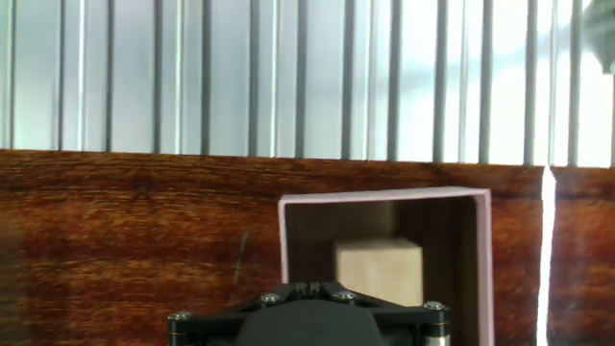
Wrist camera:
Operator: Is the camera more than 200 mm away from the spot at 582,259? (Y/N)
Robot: Y.
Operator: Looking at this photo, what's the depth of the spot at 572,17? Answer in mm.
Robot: 383 mm.
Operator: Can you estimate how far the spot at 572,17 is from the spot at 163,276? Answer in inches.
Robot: 16.6 in.
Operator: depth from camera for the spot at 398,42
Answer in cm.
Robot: 37.6 cm.
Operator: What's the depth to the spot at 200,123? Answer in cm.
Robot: 36.9 cm.
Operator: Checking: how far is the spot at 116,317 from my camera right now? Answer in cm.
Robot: 36.7 cm.
